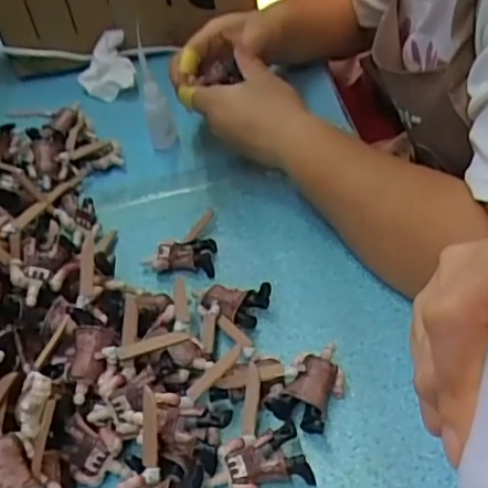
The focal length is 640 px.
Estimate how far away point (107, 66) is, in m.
0.740
